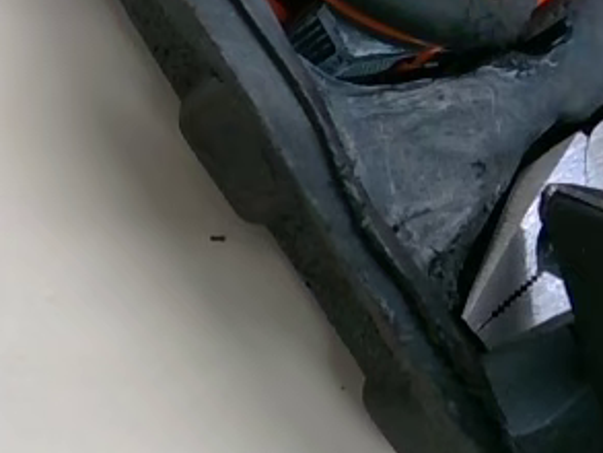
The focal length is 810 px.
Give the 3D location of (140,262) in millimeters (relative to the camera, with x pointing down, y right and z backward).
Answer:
(5, -23, -112)

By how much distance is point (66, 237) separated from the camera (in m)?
0.109

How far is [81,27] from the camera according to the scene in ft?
0.381

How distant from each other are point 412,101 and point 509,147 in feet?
0.064

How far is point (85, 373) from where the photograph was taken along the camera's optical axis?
4.20 inches

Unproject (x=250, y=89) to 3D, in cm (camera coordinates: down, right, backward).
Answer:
(-1.6, -0.6, -9.5)

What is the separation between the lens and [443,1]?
10.9 centimetres

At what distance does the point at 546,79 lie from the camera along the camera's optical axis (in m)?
0.129

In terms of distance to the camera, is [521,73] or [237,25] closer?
[237,25]

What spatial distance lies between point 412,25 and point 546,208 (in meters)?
0.030

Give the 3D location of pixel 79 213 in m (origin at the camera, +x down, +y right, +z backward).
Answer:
(-0.002, -0.031, -0.110)

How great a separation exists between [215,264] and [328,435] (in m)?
0.030

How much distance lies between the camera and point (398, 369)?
0.106 meters

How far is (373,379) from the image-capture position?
0.374 ft

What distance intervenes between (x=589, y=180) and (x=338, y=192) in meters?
0.051

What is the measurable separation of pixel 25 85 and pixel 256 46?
0.121ft

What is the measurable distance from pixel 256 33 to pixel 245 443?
56mm

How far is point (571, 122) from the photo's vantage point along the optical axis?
0.133 m

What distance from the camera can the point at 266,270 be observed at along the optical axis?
12.1 centimetres
